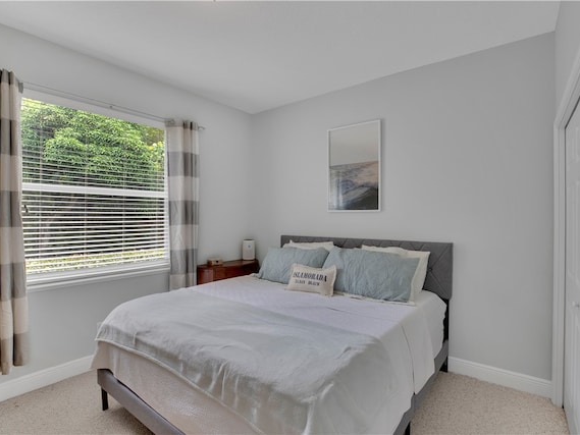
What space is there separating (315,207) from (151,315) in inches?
80.2

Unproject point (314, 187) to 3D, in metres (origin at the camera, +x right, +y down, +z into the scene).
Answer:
(0.28, -0.33, 3.47)

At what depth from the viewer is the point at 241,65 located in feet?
9.15

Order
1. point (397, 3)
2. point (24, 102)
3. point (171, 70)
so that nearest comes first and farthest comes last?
1. point (397, 3)
2. point (24, 102)
3. point (171, 70)

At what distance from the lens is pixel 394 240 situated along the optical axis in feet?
9.39

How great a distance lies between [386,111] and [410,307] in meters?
1.82

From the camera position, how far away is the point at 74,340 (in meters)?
2.63

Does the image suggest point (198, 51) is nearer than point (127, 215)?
Yes

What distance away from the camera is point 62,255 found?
261cm

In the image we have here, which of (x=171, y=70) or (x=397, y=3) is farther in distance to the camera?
(x=171, y=70)

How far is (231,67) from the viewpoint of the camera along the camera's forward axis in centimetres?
283

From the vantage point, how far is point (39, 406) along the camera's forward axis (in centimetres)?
217

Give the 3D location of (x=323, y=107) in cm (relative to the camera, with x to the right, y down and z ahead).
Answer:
(37, -120, 338)

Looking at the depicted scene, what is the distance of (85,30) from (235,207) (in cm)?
219

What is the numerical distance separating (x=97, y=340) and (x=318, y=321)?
1.41 meters

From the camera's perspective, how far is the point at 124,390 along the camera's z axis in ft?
6.04

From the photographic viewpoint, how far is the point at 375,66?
2744 mm

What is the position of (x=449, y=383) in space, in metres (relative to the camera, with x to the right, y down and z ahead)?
(1.24, 1.29, 2.37)

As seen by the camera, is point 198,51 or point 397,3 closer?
point 397,3

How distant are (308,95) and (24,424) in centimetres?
352

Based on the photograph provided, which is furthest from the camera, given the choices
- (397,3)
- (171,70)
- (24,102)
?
(171,70)

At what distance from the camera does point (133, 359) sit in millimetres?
1801

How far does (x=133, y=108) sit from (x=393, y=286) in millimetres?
2806
